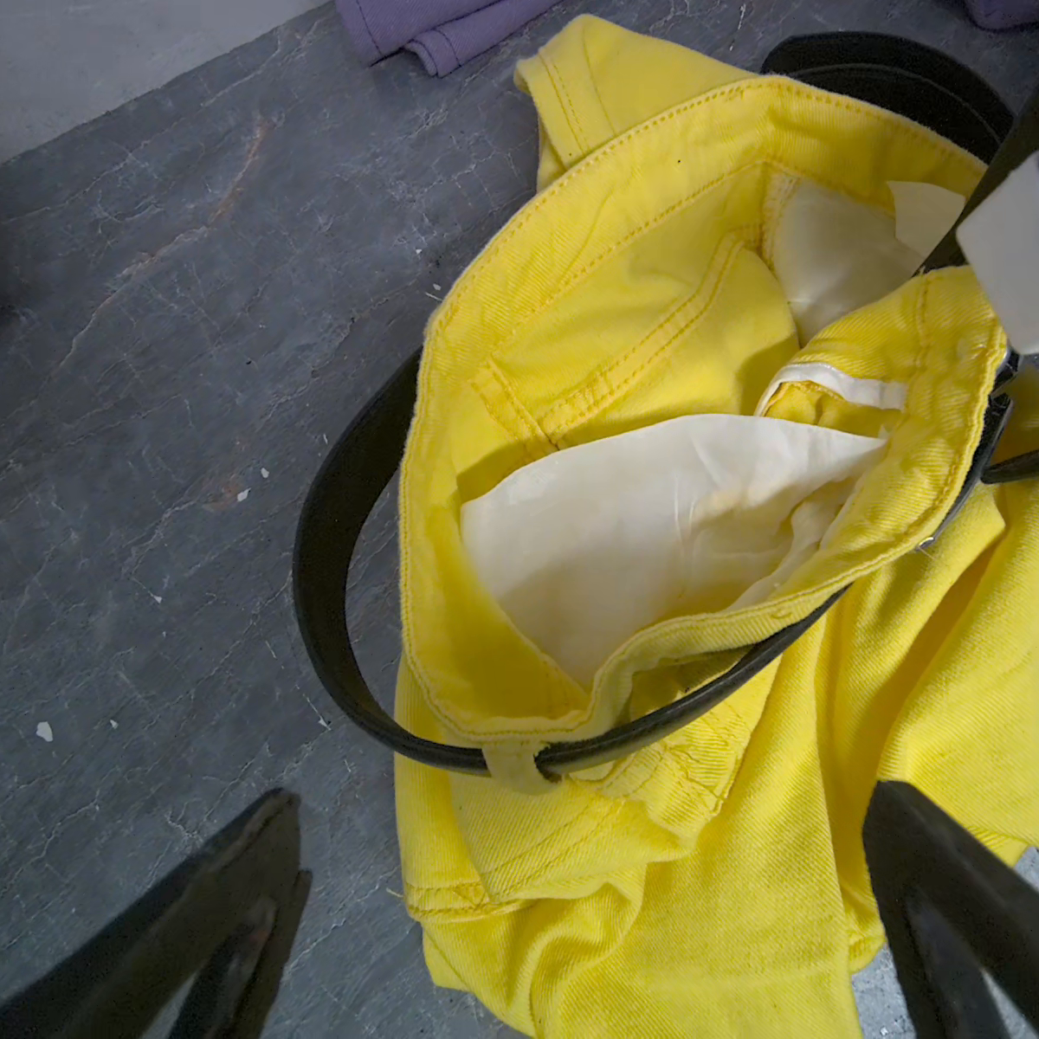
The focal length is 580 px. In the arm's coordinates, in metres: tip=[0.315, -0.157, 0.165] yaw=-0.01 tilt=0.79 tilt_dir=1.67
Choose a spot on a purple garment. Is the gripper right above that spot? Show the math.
Purple garment: pixel (459, 34)
Going straight down, the gripper lands at: (620, 765)
Error right in the image ≈ -0.085 m
Error up in the image ≈ 0.353 m
Image right, in the arm's axes = (cos(yaw), sin(yaw)) = (cos(-0.01), sin(-0.01)) = (1.000, -0.010)
Image up, in the arm's axes = (-sin(yaw), cos(yaw)) = (0.010, 1.000)
Move = error right × image right + error up × image up = -0.085 × (1.000, -0.010) + 0.353 × (0.010, 1.000) = (-0.081, 0.354) m
Target = tip + move = (0.315, -0.157) + (-0.081, 0.354) = (0.234, 0.197) m
Length of the move = √((-0.081)² + 0.354²) = 0.363 m
Lined up (within 0.02 m)? 0.363 ≥ 0.02, so no
